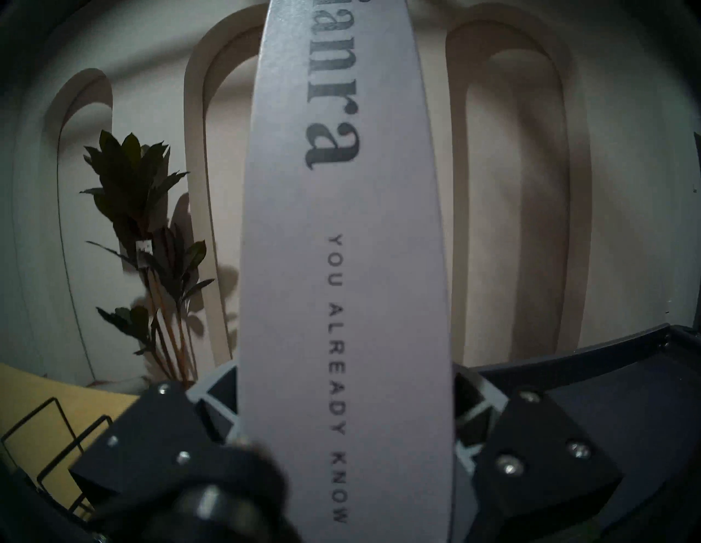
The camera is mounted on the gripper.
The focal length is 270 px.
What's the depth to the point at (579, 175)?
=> about 4.1 ft
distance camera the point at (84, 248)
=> about 5.0 ft
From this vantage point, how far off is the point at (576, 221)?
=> about 4.3 ft
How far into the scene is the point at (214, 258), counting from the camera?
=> about 4.9 ft
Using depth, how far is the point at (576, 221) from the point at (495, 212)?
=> about 1.6 ft
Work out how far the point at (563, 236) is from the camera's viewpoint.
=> about 4.6 ft
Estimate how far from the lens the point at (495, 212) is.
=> about 4.6 ft
